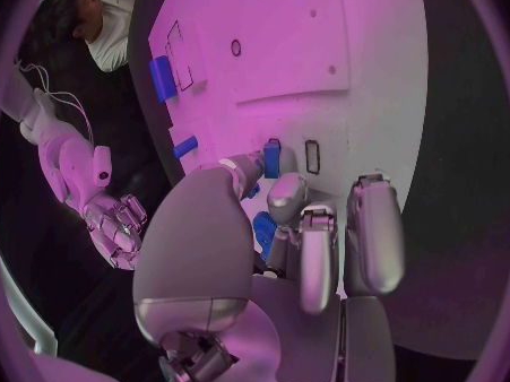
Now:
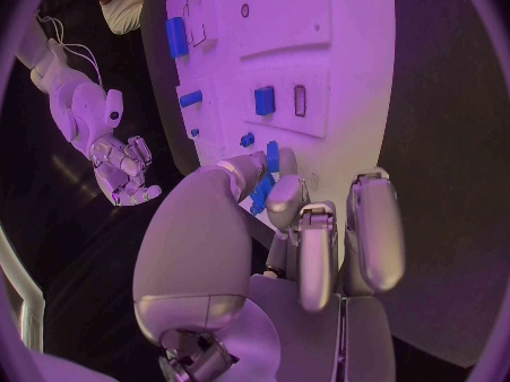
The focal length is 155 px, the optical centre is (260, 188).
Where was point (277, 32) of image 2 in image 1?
[280, 75]
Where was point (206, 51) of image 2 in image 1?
[196, 93]
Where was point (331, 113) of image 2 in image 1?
[350, 169]
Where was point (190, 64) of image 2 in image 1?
[181, 108]
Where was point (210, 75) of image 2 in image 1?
[204, 120]
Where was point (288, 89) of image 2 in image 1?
[298, 144]
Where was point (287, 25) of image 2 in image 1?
[293, 66]
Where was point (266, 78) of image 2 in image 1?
[269, 129]
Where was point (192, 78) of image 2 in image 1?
[185, 122]
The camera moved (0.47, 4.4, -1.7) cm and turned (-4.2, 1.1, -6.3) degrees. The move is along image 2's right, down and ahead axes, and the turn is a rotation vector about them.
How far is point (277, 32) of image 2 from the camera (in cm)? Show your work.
In image 1: (280, 75)
Lens distortion: too large to triangulate
Estimated depth ≈ 11.6 cm
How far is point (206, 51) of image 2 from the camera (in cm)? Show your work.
In image 1: (196, 93)
Lens distortion: too large to triangulate
Estimated depth ≈ 19.7 cm
